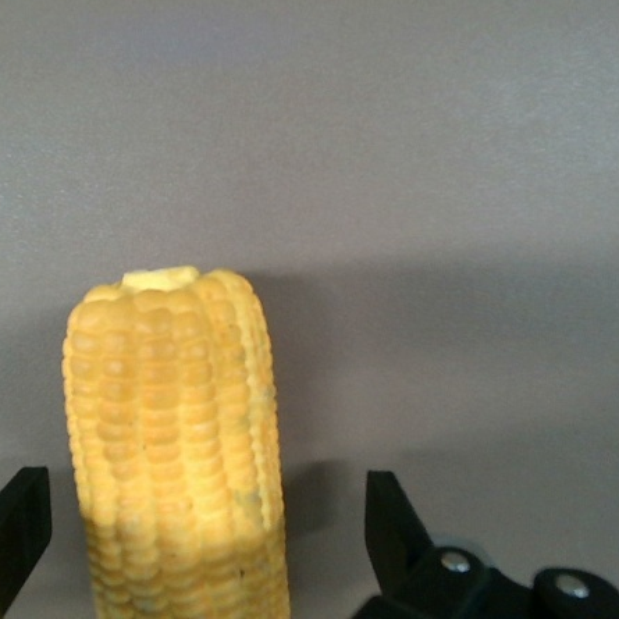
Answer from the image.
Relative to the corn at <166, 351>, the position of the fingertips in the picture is lower.
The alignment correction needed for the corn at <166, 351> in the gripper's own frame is 0.7 cm to the left and 5.2 cm up.
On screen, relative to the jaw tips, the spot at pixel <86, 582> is lower.
